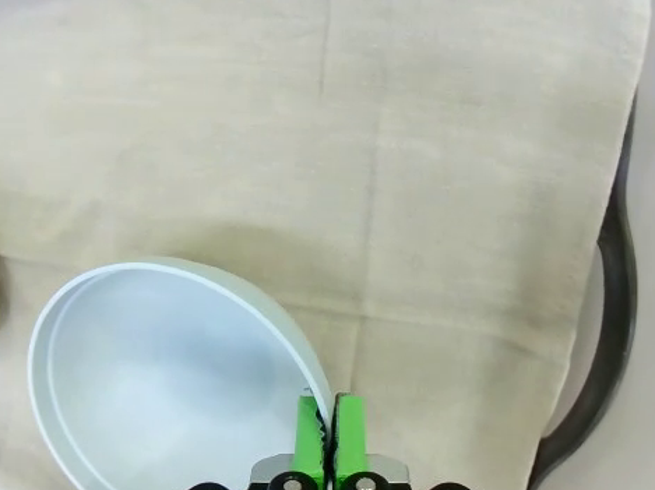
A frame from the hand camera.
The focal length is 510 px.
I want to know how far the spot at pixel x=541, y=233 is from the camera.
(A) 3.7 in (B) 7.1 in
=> (B)
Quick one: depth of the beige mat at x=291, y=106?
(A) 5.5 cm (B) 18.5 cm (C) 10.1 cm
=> (B)
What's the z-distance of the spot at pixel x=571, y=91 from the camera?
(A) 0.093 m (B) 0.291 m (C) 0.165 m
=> (C)
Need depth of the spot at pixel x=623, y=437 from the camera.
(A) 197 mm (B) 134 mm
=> (A)
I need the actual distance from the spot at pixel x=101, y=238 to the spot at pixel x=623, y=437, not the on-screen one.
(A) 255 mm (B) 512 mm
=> (A)
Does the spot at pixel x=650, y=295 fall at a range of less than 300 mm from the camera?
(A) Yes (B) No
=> (A)
